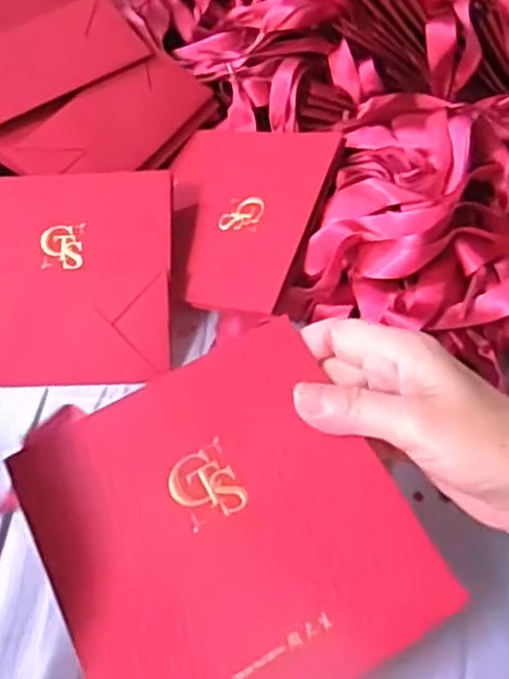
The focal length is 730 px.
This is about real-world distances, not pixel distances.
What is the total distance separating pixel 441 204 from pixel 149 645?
0.911 ft

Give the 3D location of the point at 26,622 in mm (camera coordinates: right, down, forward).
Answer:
(-108, 131, 363)

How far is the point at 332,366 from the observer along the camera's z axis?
33.9 cm

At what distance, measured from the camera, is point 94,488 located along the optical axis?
0.316 meters

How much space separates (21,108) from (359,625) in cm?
39.4

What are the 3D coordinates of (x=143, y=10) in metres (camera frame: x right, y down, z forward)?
(-0.093, -0.276, 0.576)

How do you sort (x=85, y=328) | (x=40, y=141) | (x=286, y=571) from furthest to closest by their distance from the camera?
(x=40, y=141) > (x=85, y=328) > (x=286, y=571)

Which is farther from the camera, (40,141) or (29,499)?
(40,141)

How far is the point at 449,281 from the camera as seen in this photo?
42.0 centimetres

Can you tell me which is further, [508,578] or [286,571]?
[508,578]

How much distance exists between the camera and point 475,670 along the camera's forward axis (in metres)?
0.342

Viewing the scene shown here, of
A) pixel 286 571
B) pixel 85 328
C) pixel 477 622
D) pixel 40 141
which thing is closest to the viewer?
pixel 286 571

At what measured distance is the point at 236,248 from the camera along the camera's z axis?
0.466m

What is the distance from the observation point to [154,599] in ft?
0.983

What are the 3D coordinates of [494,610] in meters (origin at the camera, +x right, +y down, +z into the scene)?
(0.110, 0.122, 0.357)

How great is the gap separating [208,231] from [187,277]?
0.036m

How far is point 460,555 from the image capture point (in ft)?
1.216

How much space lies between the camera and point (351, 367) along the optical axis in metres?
0.334

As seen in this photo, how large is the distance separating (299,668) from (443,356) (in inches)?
5.20

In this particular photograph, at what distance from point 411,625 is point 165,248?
26.1cm

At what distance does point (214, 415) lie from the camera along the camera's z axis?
32.8cm

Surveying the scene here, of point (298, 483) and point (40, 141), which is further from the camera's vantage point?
point (40, 141)

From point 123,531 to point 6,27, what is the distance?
1.279ft
